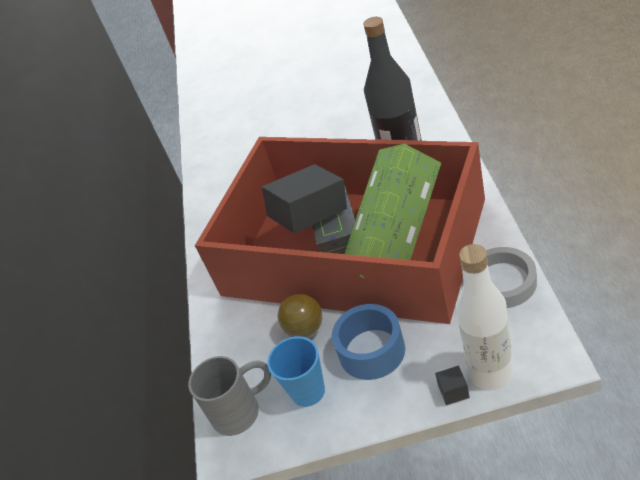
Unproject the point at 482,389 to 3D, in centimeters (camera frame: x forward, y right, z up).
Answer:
(99.3, 21.3, -19.6)

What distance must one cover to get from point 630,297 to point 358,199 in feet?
3.94

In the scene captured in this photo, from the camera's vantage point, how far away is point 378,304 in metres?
1.10

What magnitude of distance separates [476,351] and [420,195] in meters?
0.27

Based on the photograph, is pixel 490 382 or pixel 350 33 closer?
pixel 490 382

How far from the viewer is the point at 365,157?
1245 mm

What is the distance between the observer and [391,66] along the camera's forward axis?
1.16 m

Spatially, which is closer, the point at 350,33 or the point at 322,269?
the point at 322,269

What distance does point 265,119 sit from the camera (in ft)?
5.10

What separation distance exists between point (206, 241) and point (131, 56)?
10.001 ft

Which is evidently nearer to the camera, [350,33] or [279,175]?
[279,175]

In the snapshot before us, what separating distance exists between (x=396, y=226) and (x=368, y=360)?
201mm

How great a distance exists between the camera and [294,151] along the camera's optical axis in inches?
50.81

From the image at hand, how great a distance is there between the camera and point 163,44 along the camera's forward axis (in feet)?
12.95

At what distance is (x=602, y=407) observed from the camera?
6.370 feet

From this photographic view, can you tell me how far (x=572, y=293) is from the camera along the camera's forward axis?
2213 millimetres

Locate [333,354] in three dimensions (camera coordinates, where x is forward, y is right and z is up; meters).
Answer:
(1.092, 0.019, -0.165)
